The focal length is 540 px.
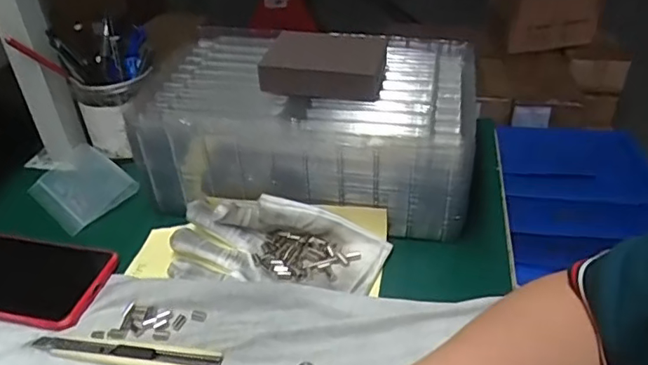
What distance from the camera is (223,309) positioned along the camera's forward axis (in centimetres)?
39.6

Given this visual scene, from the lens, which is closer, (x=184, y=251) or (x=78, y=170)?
(x=184, y=251)

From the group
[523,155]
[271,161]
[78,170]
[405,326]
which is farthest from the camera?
[523,155]

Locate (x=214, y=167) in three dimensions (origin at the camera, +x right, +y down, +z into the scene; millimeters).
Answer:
(-89, -12, 439)

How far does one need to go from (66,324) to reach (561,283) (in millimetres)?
338

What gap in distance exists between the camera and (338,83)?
1.362 feet

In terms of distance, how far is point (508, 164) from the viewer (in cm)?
125.4

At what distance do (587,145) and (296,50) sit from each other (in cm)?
96.7

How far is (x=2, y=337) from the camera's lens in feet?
1.261

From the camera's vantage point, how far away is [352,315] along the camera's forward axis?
14.78 inches

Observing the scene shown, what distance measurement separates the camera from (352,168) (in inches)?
16.24

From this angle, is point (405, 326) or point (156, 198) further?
point (156, 198)

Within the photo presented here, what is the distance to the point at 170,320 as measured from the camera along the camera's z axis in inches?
15.51

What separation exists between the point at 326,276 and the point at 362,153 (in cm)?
10.1

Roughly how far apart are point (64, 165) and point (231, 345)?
288 mm

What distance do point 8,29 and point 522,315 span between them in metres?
0.448

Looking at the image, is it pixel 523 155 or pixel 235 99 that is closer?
pixel 235 99

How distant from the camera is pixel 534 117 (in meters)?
1.446

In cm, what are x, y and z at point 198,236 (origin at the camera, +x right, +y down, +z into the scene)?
(-10.4, 4.5, 44.7)

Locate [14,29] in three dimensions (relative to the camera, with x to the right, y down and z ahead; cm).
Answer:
(-25.7, -12.7, 44.7)

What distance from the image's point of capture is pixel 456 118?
41.8cm

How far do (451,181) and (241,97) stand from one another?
0.180 meters

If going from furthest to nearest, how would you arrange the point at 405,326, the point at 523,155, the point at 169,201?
the point at 523,155 > the point at 169,201 > the point at 405,326
